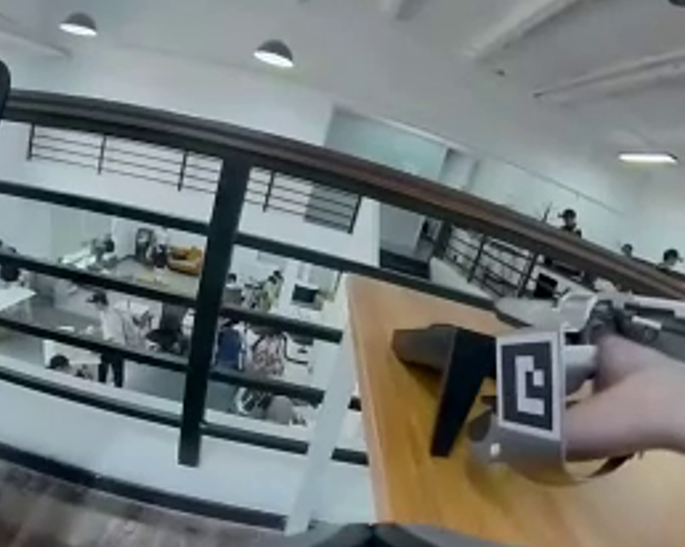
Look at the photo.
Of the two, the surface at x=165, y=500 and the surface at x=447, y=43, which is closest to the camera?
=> surface at x=165, y=500
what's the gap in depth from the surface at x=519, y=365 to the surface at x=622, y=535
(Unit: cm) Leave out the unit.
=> 5.5
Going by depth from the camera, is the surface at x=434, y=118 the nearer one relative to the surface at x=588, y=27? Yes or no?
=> no
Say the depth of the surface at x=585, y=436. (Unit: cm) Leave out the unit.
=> 17.2
